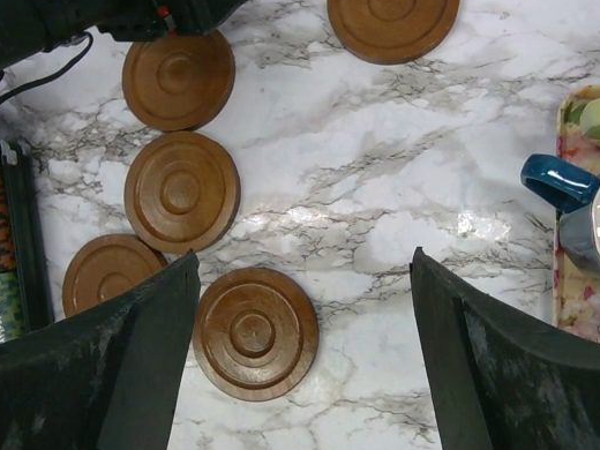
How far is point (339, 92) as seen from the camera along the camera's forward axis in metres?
0.38

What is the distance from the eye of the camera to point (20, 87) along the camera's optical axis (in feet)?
1.52

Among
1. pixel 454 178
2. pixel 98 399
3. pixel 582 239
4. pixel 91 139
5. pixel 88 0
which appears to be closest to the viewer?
pixel 98 399

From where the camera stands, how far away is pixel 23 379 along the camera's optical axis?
0.216 feet

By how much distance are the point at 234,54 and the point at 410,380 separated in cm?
31.8

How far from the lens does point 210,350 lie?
39.2 cm

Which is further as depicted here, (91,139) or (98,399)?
(91,139)

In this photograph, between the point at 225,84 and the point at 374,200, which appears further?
the point at 225,84

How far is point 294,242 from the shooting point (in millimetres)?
386

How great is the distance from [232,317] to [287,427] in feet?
0.33

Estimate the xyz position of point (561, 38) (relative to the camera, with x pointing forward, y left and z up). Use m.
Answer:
(0.337, -0.205, 0.146)

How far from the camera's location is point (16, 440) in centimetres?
6.5

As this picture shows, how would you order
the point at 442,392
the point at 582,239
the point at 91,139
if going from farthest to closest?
the point at 91,139, the point at 582,239, the point at 442,392

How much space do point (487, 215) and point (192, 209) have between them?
24.8 cm

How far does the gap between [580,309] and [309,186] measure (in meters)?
0.23

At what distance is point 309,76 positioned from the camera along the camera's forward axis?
389mm

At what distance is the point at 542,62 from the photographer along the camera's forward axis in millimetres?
340

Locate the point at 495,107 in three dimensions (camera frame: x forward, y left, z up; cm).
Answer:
(34.8, -15.6, 9.3)

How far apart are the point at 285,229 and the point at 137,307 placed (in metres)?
0.29

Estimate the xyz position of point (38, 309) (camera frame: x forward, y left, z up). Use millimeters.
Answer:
(426, 238, -77)

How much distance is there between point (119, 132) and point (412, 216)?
0.936ft

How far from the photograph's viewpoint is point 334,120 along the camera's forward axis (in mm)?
382

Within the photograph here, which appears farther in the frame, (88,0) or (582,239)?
(88,0)
